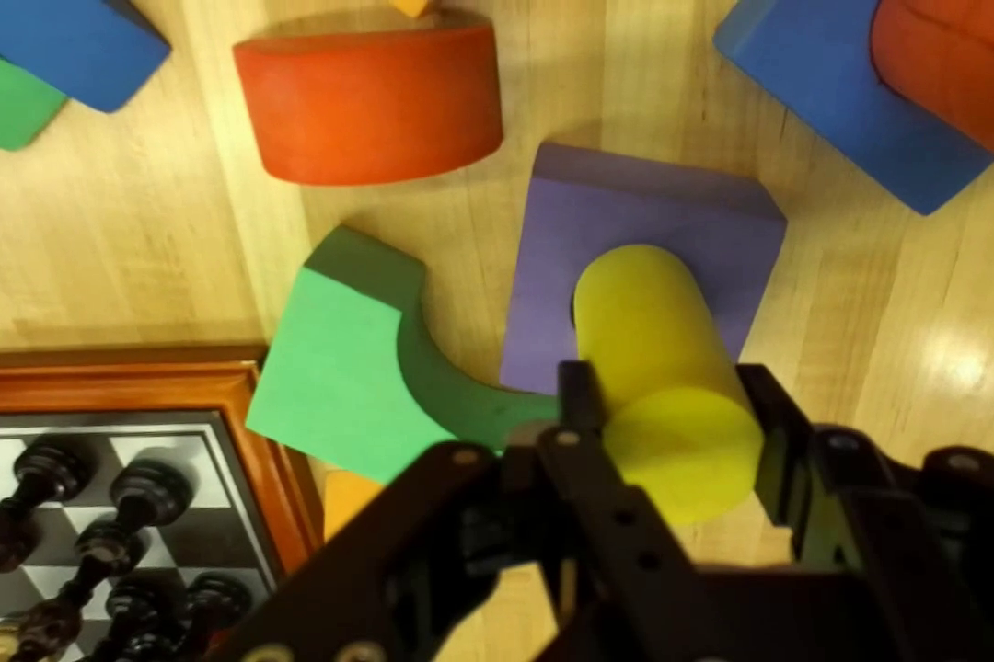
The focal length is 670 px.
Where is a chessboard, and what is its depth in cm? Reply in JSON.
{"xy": [213, 541], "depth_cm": 31.1}
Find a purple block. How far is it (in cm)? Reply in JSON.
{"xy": [610, 200], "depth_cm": 19.6}
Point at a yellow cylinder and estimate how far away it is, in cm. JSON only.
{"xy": [684, 435], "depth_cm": 14.3}
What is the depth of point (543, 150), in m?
0.217
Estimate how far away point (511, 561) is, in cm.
11.9
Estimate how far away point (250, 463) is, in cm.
28.7
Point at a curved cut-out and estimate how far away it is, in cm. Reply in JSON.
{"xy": [373, 102], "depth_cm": 18.5}
